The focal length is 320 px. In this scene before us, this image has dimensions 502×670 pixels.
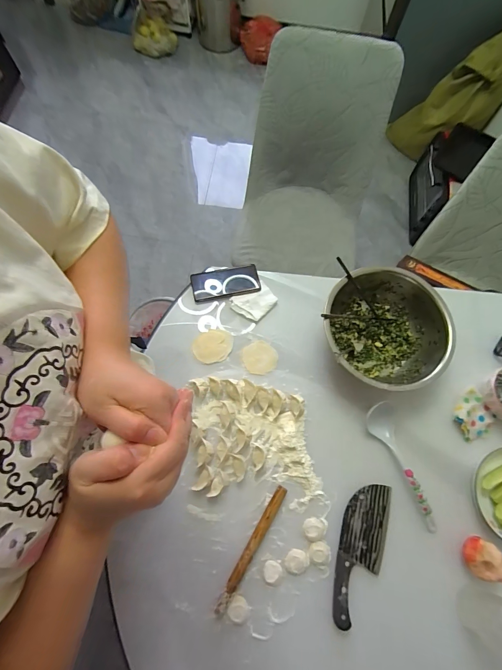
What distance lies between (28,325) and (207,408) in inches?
19.20

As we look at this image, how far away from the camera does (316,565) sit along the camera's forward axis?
23.75 inches

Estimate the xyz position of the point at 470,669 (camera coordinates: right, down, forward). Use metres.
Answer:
(0.386, 0.588, 0.562)

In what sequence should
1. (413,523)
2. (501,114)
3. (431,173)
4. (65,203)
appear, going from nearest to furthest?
1. (65,203)
2. (413,523)
3. (431,173)
4. (501,114)

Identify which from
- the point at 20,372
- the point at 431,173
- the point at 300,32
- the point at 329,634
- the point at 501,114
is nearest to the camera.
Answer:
the point at 20,372

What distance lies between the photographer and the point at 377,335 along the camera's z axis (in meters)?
0.743

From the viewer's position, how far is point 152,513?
62.0cm

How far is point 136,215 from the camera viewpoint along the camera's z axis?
1859 mm

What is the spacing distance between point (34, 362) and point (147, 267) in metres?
1.579

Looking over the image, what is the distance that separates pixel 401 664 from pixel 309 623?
0.176m

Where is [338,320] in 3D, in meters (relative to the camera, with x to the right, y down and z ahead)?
(0.205, -0.034, 0.748)

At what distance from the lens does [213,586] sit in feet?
1.927

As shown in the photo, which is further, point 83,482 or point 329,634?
point 329,634

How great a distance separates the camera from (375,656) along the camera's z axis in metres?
0.569

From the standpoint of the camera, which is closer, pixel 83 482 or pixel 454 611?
pixel 83 482

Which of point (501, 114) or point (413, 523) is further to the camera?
point (501, 114)

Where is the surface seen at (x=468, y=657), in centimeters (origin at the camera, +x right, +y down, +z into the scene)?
(38.7, 57.3, 56.9)

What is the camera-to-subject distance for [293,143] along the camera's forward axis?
1.182m

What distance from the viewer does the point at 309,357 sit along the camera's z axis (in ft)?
2.453

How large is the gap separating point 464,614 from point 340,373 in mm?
490

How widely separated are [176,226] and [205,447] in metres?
1.505

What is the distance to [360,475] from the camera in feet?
2.155

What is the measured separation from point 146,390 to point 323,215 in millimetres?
1174
